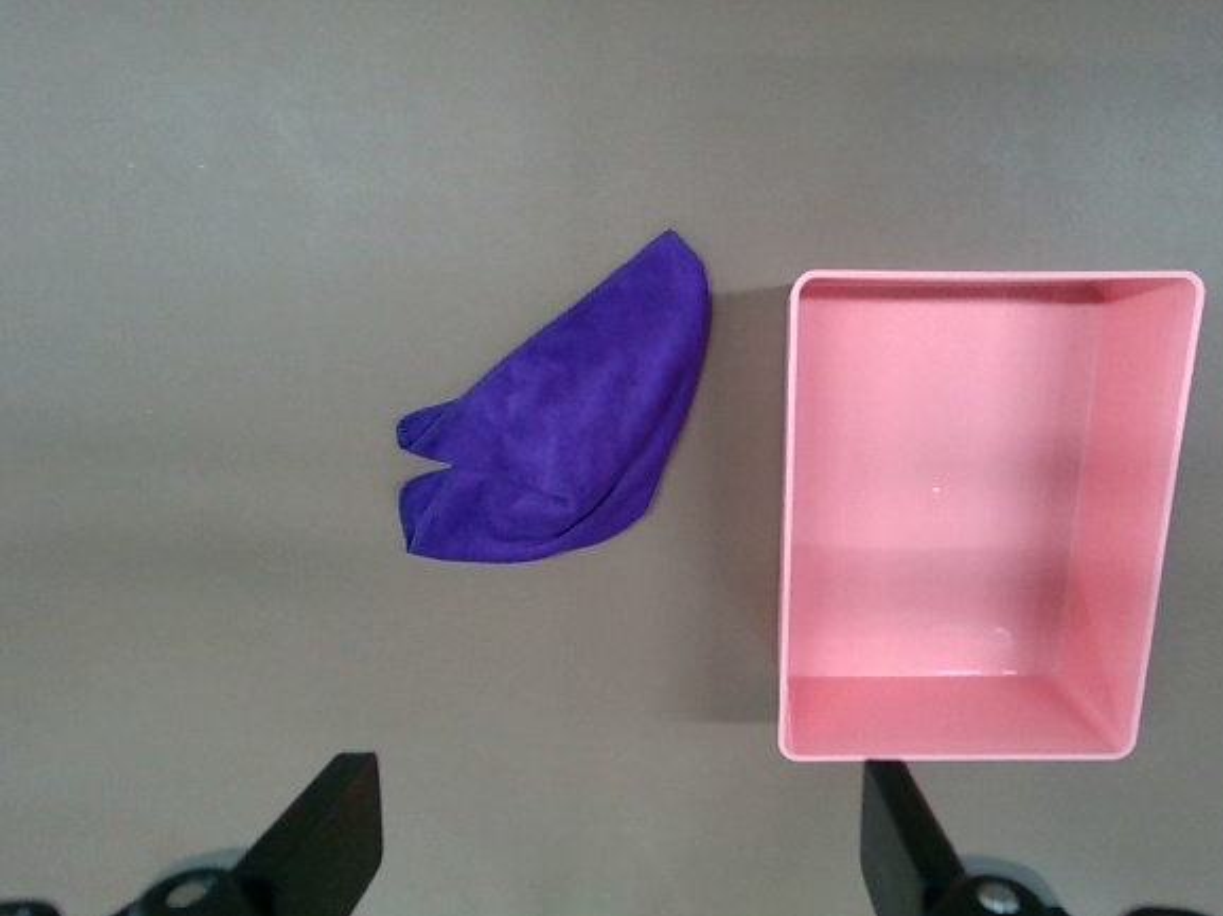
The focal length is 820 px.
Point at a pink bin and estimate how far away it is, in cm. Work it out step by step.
Position in the image: (986, 418)
Edges: (785, 516), (1168, 516)
Size in pixels = 1168 - 785 = 383 px
True size ≈ 24.9 cm
Distance from the camera = focal length · true size / size in pixels = 820 · 24.9 / 383 = 53.3 cm
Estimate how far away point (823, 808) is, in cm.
67.9
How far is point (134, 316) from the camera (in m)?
0.58
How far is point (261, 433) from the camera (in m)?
0.60
